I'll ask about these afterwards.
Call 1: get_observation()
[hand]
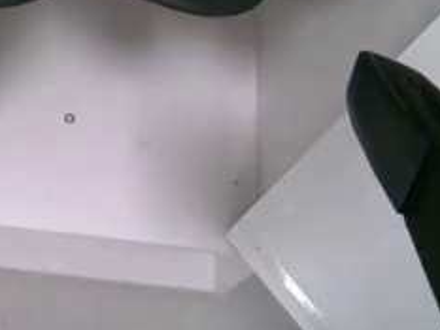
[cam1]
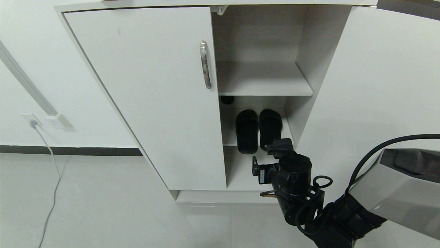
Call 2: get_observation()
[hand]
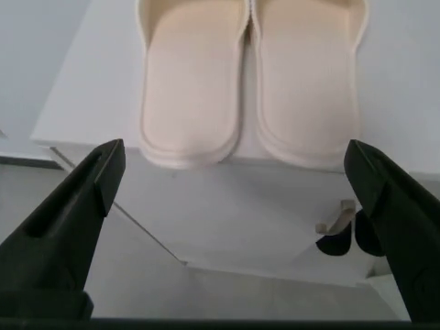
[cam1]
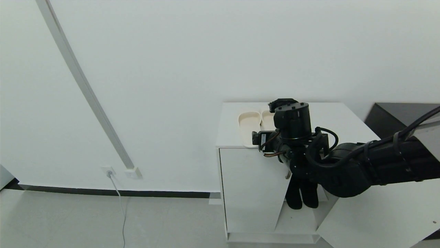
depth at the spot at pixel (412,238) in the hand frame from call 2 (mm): 86
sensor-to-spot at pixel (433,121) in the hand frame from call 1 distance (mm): 110
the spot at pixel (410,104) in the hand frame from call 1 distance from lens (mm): 114
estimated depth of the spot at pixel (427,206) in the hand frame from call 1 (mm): 112
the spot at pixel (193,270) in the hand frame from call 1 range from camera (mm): 544
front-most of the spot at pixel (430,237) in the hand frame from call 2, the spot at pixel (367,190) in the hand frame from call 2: spot at pixel (430,237) in the hand frame from call 2
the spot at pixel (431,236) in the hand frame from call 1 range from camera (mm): 112
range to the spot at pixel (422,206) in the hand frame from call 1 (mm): 114
